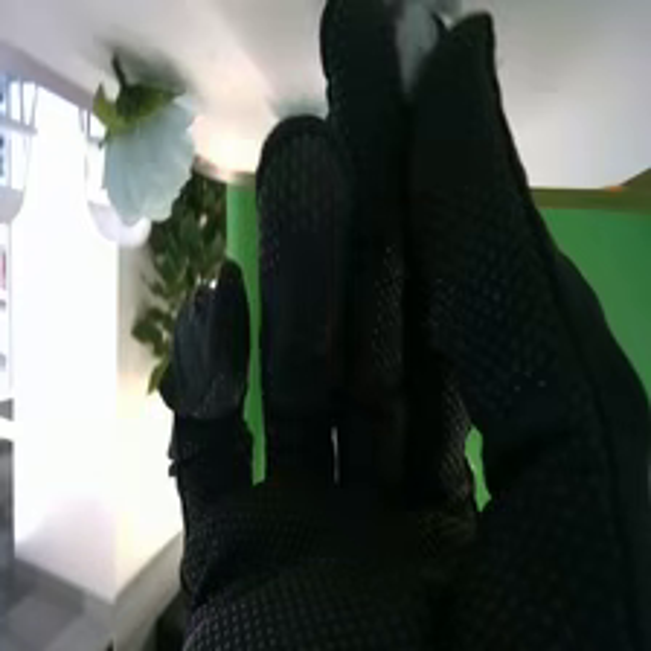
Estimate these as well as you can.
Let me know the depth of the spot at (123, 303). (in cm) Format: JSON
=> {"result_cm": 237}
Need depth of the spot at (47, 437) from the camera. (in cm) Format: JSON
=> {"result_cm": 246}
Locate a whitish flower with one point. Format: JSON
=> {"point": [146, 158]}
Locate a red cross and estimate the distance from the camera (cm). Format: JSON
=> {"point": null, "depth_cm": null}
